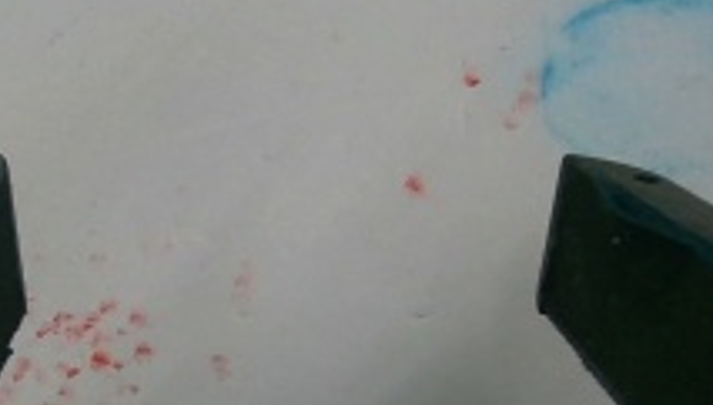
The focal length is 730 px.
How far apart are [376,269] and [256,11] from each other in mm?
91

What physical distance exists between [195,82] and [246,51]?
0.015m

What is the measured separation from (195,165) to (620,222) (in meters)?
0.107

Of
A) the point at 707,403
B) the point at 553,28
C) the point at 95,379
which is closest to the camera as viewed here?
the point at 707,403

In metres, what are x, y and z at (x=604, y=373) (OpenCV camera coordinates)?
(0.031, 0.022, 0.098)

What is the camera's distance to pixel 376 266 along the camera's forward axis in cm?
14.7

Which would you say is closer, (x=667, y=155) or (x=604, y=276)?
(x=604, y=276)

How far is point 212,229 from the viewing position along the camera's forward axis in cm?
16.1

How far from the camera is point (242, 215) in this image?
16.1cm

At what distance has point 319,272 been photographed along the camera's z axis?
5.85 inches

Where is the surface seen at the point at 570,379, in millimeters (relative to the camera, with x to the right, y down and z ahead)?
(35, 30, 126)

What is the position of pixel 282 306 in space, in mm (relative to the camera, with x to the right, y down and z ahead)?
(-15, 21, 146)

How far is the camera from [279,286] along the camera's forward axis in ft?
0.489

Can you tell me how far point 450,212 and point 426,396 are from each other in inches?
1.52

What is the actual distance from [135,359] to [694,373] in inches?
4.11

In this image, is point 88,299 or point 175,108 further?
point 175,108

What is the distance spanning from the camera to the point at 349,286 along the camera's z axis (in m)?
0.145

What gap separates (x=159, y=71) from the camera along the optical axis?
0.197 meters

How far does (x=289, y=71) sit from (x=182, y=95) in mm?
30

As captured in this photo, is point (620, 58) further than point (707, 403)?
Yes

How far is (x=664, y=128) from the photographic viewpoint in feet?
0.492

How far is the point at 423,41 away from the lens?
0.585ft

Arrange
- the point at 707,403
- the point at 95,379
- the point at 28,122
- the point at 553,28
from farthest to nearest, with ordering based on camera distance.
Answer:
1. the point at 28,122
2. the point at 553,28
3. the point at 95,379
4. the point at 707,403
